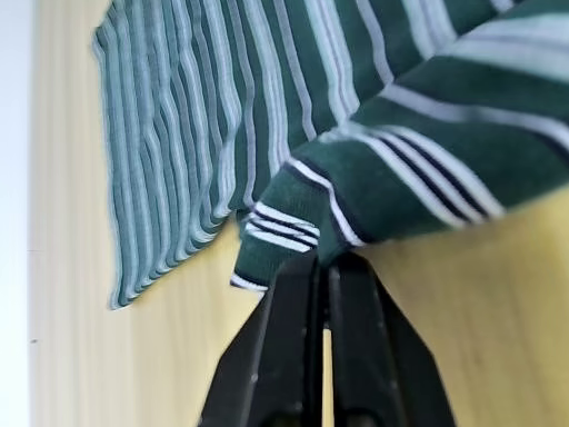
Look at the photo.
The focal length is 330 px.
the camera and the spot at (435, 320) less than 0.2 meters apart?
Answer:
Yes.
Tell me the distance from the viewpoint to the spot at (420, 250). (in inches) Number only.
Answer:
4.6
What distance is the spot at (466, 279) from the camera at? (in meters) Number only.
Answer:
0.108
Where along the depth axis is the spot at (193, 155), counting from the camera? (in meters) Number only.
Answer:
0.236
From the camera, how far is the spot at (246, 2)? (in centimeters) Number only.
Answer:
19.1
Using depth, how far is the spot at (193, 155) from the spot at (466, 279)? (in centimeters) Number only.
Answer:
18.7
